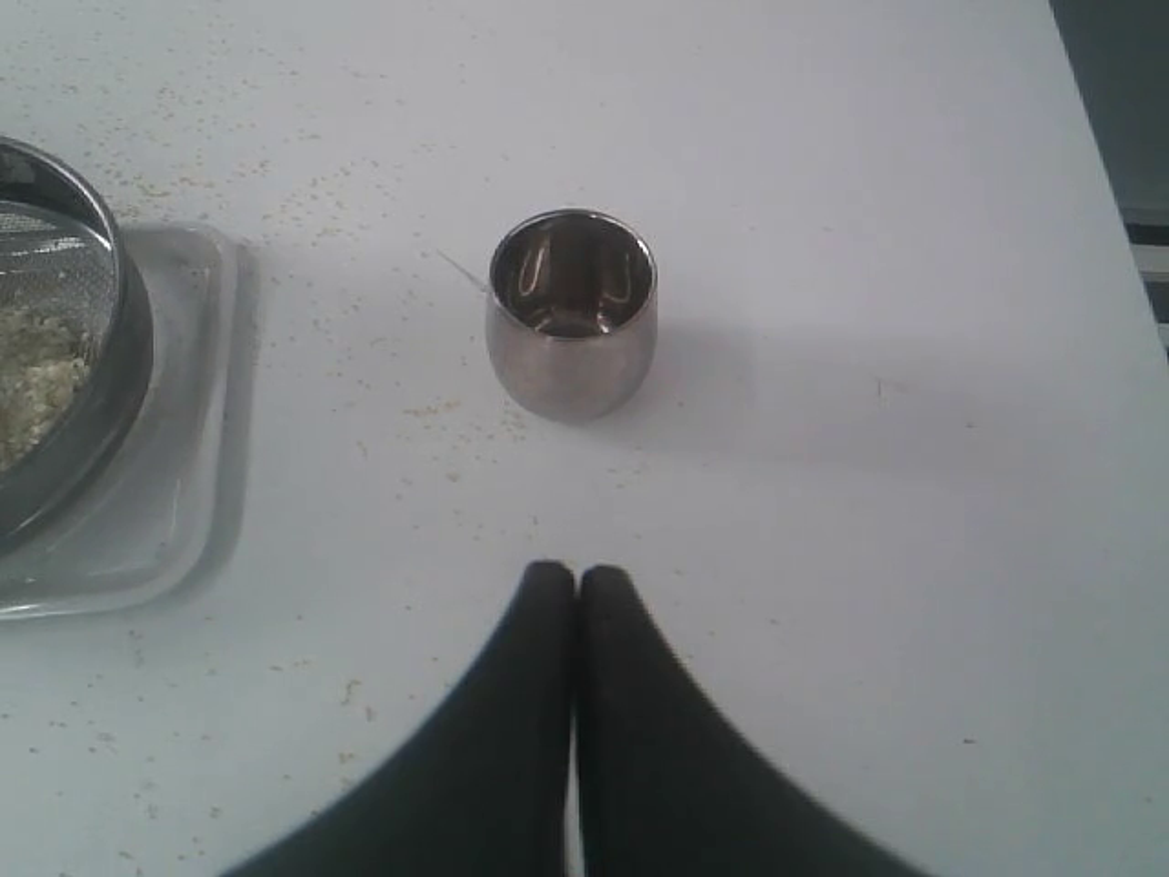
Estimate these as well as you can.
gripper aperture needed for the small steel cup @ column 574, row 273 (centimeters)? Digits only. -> 6.7
